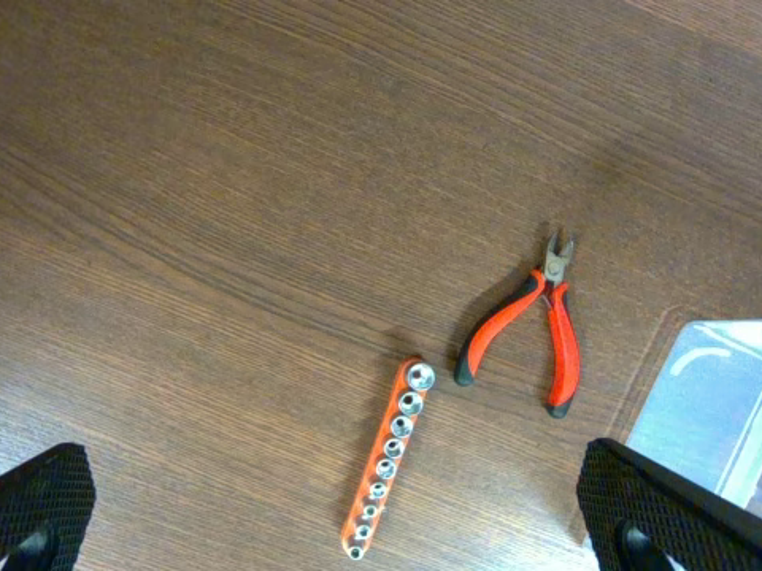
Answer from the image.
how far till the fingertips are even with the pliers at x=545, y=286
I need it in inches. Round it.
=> About 8 inches
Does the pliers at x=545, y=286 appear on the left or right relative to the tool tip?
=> Right
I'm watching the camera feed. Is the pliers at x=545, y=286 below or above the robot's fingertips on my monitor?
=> Above
